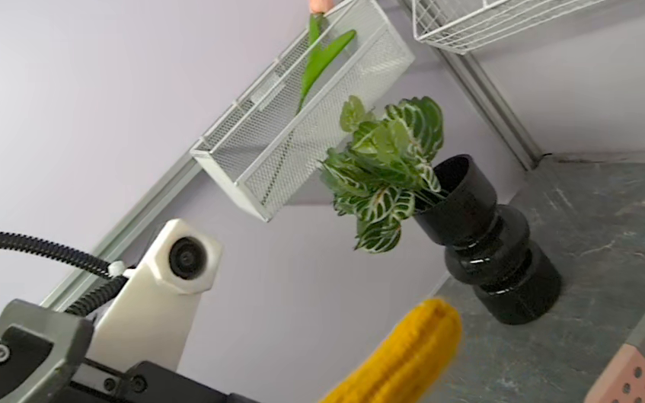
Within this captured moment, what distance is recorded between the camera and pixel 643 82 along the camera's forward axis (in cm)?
62.4

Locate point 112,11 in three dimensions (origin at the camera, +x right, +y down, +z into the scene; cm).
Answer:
(-26.6, -22.1, 63.6)

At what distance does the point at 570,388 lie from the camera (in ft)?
1.642

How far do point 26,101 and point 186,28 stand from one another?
21.6 centimetres

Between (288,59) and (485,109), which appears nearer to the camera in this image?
(288,59)

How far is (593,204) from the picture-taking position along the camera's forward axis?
663 millimetres

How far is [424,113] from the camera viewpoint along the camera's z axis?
0.526 metres

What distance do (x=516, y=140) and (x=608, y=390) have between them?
0.517m

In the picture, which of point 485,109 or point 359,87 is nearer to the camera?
point 359,87

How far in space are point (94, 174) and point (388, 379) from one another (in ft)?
2.058

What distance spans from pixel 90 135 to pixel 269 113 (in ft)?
0.753

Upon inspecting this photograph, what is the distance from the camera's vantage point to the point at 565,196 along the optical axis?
712 mm

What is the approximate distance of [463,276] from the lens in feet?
1.944

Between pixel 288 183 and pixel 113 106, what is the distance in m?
0.253

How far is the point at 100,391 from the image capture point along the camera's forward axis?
0.669 feet

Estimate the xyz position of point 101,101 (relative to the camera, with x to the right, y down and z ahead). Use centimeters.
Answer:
(-28.1, -11.7, 63.7)

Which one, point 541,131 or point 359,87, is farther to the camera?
point 541,131

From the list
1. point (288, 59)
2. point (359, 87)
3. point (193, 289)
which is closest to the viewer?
point (193, 289)

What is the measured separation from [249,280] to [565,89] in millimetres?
497

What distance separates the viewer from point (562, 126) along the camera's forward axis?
0.777 meters

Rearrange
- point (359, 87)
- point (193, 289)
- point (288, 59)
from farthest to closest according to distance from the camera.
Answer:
point (288, 59) → point (359, 87) → point (193, 289)

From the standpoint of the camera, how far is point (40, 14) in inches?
23.93

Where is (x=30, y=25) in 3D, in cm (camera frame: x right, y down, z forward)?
(-35.3, -19.7, 60.5)
